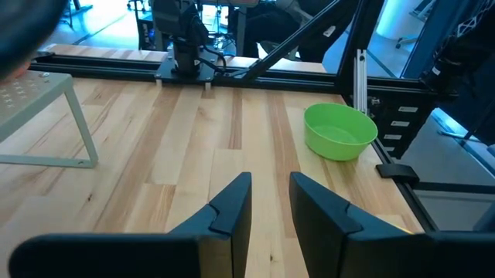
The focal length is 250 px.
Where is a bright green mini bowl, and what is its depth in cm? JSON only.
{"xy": [341, 130], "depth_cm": 46.2}
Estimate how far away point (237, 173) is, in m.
0.367
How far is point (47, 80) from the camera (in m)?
0.263
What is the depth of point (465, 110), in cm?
211.2
